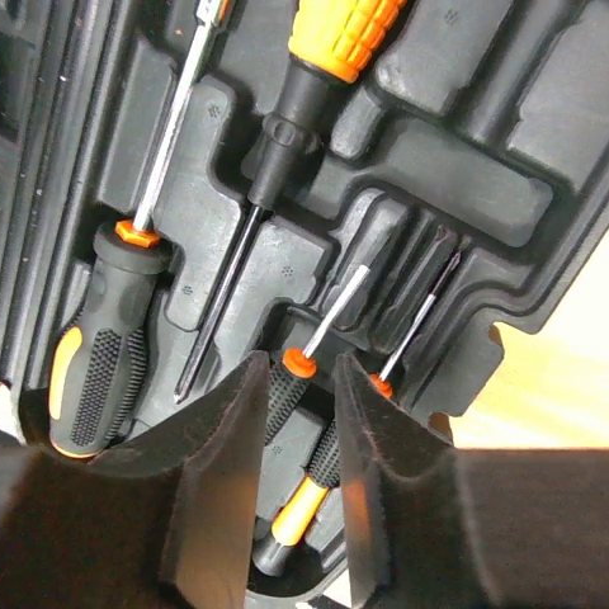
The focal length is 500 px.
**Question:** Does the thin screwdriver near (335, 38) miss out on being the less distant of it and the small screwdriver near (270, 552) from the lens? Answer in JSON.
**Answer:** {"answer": "no"}

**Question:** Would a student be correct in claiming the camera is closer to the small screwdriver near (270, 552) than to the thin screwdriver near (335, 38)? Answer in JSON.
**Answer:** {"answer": "no"}

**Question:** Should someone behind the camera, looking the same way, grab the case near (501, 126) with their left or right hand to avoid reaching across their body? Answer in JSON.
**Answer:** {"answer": "right"}

